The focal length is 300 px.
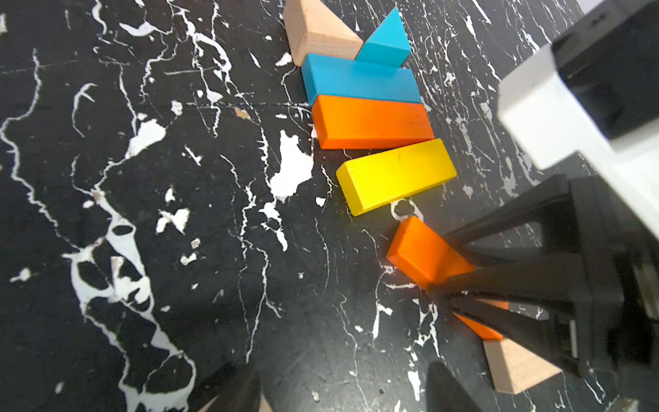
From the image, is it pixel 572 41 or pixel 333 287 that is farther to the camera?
pixel 333 287

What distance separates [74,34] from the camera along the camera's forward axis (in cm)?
15.4

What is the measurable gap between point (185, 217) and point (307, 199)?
64 mm

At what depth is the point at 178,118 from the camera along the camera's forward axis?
0.528 ft

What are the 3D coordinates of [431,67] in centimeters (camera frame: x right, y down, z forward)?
(9.4, -11.9, 27.0)

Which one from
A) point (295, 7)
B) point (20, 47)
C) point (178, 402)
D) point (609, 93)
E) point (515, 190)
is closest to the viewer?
point (609, 93)

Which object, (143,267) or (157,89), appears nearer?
(143,267)

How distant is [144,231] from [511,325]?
0.597ft

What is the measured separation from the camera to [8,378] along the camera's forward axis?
0.353 ft

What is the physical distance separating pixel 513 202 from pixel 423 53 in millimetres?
172

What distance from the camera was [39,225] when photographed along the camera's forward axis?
12.4 centimetres

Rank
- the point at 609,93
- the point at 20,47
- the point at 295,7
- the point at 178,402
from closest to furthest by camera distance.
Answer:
1. the point at 609,93
2. the point at 178,402
3. the point at 20,47
4. the point at 295,7

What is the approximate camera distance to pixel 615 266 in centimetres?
10.9

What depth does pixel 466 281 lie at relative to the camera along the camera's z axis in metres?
0.147

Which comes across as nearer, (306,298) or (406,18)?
(306,298)

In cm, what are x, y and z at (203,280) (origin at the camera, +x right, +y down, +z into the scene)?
(-5.8, 3.2, 14.1)

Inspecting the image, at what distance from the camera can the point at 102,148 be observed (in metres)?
0.142

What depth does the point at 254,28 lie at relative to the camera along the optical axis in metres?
0.202

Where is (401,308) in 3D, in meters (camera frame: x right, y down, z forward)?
(0.044, 0.058, 0.177)

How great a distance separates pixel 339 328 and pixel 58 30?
0.645 ft

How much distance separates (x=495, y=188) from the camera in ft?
0.826

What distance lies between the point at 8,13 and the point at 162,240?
12.2cm

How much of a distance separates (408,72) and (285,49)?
95 mm
